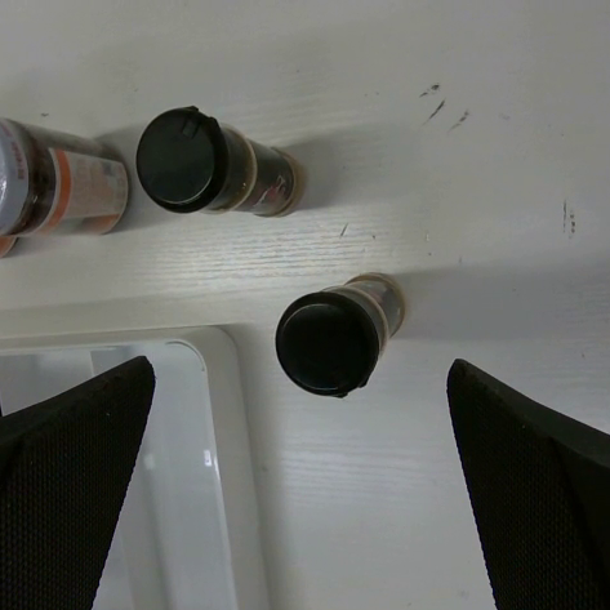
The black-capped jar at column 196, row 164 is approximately 3.8 cm in width.
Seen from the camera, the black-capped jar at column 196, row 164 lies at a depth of 19.7 cm.
